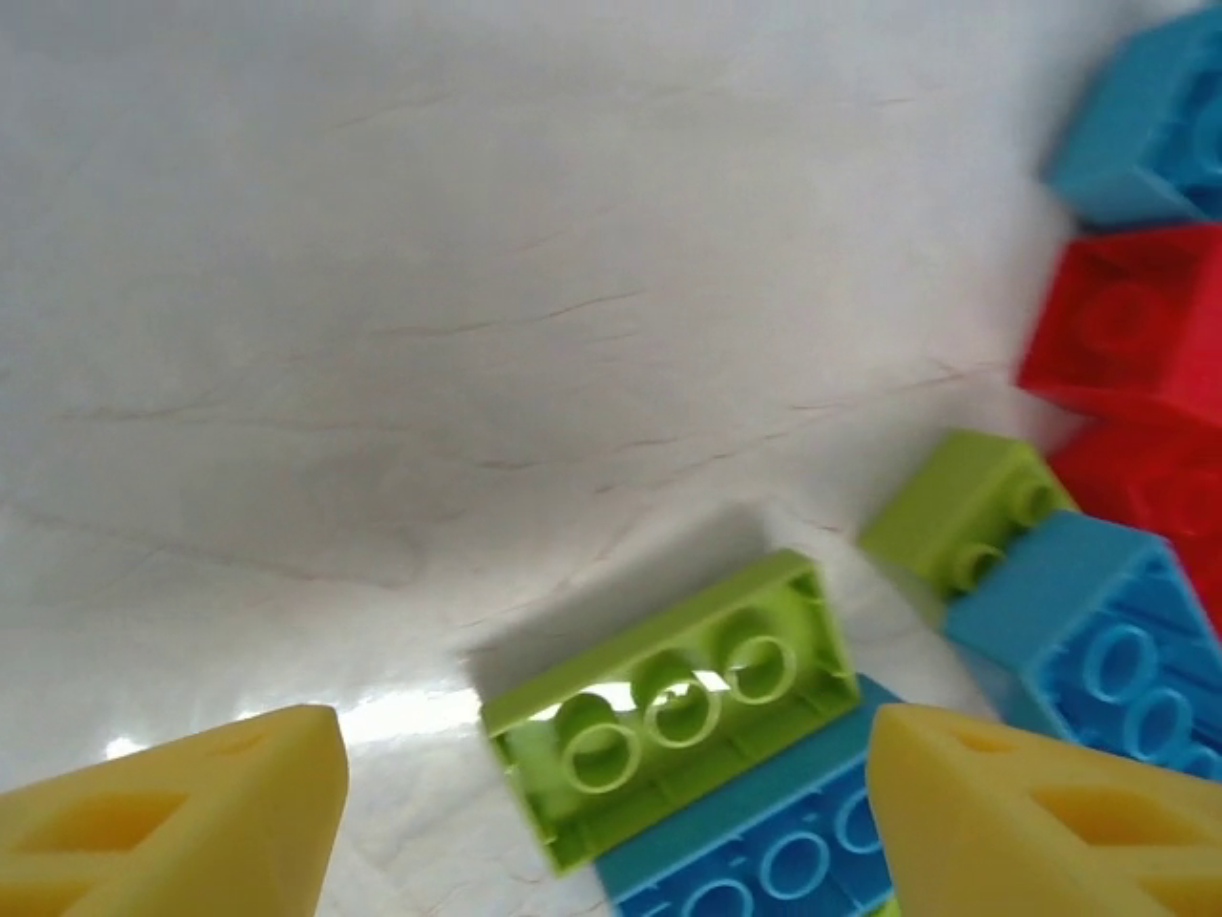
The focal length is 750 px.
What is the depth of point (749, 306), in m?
0.13
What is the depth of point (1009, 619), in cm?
12.0
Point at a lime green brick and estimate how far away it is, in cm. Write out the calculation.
Location: (669, 698)
Endpoints: (517, 793), (835, 627)
Size in pixels = √((835 - 517)² + (793 - 627)²) = 359 px
Actual size ≈ 6.2 cm
Depth = focal length · actual size / size in pixels = 750 · 6.2 / 359 = 13.0 cm
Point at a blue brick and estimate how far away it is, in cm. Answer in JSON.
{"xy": [764, 870], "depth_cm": 12.8}
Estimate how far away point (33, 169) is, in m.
0.10
